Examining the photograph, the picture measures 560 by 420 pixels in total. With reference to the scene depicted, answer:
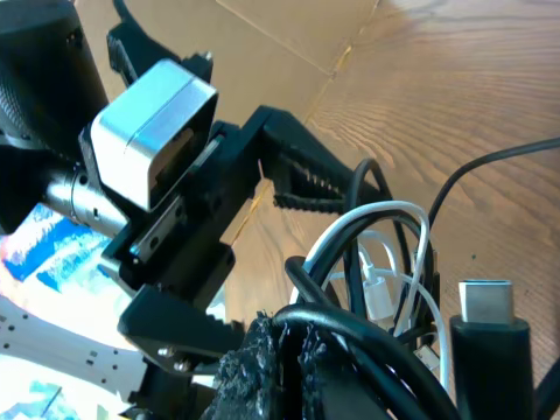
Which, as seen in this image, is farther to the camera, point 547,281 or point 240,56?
point 240,56

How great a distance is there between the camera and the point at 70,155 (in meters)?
0.204

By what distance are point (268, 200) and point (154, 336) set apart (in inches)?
31.14

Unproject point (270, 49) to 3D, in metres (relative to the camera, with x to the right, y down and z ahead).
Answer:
(-0.024, -0.389, 0.912)

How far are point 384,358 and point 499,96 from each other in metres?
0.394

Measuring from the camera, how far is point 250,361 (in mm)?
74

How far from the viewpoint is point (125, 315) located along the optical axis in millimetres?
146

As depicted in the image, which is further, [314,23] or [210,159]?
[314,23]

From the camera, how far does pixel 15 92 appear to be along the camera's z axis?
173mm

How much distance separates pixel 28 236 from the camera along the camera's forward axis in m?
0.950

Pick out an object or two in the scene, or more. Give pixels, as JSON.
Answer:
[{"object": "black cable", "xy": [376, 333]}, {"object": "white cable", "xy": [385, 205]}]

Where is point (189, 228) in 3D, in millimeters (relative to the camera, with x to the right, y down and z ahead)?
(-46, 9, 193)

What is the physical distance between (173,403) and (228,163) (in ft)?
1.388

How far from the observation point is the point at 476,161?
0.368 m

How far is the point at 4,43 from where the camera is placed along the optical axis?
16.0 centimetres

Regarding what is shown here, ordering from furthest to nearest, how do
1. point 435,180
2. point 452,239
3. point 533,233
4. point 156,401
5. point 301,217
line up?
point 301,217
point 156,401
point 435,180
point 452,239
point 533,233

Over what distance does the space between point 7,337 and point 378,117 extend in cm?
57.2

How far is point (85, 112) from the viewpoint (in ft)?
0.640
